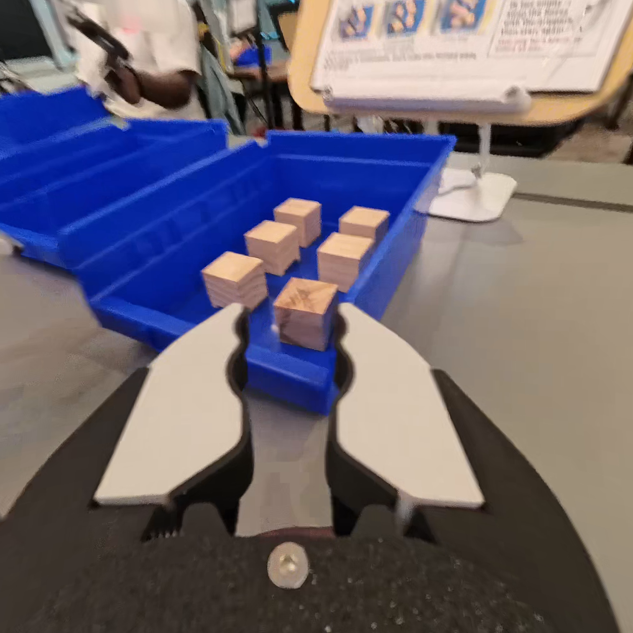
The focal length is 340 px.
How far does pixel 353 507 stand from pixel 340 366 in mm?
39

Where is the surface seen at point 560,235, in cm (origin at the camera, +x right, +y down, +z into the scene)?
(26.5, -8.6, 39.3)

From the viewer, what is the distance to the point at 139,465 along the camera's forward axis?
6.3 centimetres

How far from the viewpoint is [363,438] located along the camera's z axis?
73 mm

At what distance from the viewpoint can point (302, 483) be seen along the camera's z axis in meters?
0.188

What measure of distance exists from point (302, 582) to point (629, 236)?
48.8cm

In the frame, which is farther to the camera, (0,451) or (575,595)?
(0,451)

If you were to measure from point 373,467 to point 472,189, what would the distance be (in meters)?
0.518

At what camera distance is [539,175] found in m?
0.533

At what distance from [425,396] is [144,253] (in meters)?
0.270

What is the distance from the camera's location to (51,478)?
6.0 cm

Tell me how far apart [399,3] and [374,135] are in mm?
140

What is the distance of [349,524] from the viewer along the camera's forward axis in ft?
0.558

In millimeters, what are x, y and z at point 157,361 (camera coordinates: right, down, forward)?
(-45, 13, 92)

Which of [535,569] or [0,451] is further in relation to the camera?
[0,451]

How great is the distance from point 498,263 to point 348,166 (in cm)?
19.0

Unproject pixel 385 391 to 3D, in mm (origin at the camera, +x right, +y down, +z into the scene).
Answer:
(17, 19, 87)

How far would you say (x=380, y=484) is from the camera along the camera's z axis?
0.211 feet

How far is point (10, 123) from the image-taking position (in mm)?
694

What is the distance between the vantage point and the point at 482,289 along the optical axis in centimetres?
32.5
